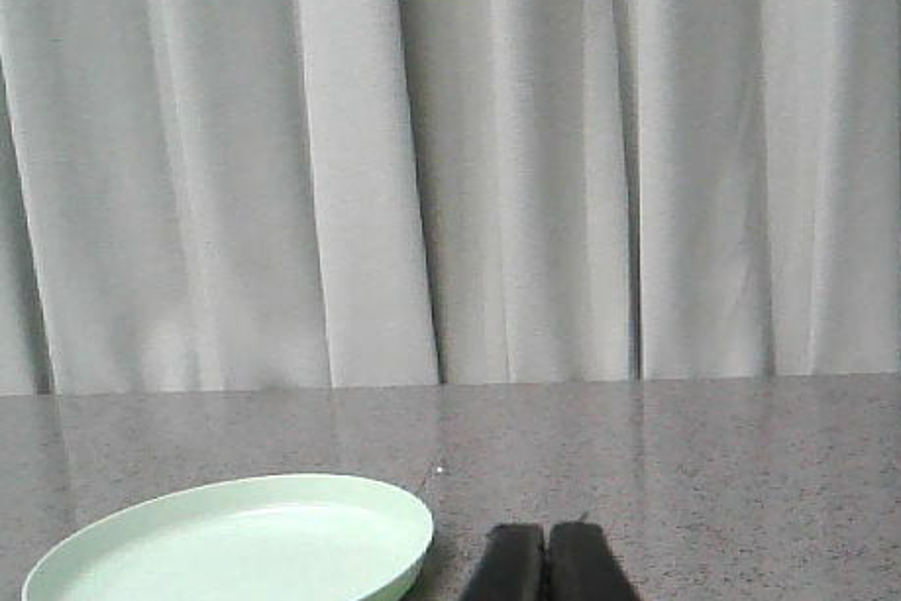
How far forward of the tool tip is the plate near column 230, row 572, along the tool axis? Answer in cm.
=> 28.8 cm
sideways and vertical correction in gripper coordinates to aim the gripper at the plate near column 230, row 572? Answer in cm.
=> left by 14.5 cm / down by 19.0 cm
